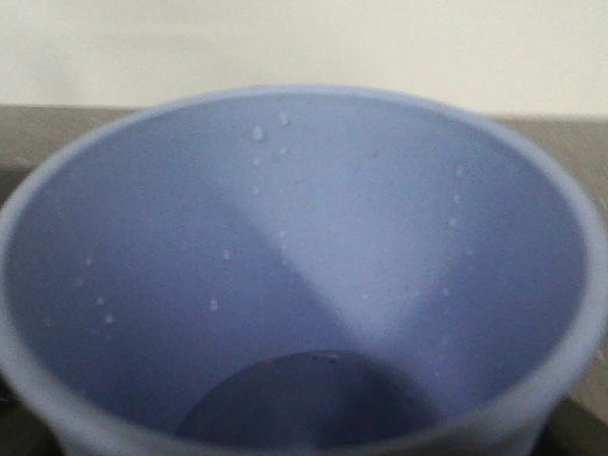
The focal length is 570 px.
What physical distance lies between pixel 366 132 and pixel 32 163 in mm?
300

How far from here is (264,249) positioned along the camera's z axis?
0.121m

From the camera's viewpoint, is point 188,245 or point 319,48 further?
point 319,48

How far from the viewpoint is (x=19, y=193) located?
0.283 ft

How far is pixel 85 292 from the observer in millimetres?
95

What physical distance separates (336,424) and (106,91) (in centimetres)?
35.1

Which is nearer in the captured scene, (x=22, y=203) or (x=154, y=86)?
(x=22, y=203)

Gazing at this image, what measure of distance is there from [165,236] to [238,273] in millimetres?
19

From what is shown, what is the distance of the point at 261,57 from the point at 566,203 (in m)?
0.338

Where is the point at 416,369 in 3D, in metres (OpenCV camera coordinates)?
(0.019, 0.024, 0.098)

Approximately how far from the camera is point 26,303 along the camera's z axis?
0.080 m

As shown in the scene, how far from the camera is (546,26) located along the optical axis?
0.371m

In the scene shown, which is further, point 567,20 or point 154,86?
point 154,86

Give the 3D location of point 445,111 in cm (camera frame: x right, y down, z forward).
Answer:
(2.5, -2.1, 10.1)

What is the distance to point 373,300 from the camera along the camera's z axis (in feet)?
0.401

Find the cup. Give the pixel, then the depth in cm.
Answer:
(298, 306), 12.8 cm

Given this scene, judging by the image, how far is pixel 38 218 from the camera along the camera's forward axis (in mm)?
87

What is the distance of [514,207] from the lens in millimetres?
90
